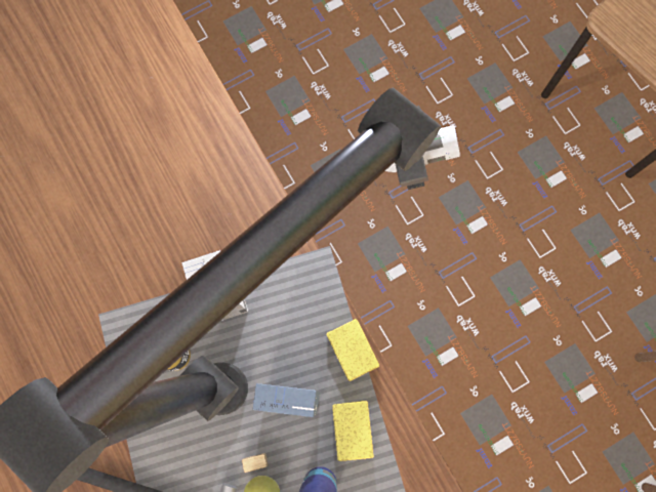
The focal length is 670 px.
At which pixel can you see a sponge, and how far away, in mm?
[353,431], 1164 mm

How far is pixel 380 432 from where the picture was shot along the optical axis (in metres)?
1.20

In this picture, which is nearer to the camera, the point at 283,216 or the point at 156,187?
the point at 283,216

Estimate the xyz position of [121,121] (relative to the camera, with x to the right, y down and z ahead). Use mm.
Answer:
(-409, -246, 1333)

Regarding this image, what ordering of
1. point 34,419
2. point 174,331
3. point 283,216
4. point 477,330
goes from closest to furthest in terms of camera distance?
point 34,419 < point 174,331 < point 283,216 < point 477,330

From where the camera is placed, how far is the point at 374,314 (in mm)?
2118

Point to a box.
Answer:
[286, 400]

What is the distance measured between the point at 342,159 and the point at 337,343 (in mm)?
519

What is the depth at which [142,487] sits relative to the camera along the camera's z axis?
45.84 inches

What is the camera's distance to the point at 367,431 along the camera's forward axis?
116.4cm

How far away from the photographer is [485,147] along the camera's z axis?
223.1 cm

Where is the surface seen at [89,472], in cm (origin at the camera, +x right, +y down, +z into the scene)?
(-41.3, 39.2, 116.9)

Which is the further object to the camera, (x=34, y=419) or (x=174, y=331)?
(x=174, y=331)

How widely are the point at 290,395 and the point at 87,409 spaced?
0.50m

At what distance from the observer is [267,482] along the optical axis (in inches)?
44.75

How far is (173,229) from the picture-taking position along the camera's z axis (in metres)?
1.28

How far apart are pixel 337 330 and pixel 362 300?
92.7 centimetres

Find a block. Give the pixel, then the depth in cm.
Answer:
(254,462), 116.4 cm

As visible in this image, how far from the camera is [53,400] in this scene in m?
0.57

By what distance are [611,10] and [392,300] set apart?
103.3 cm
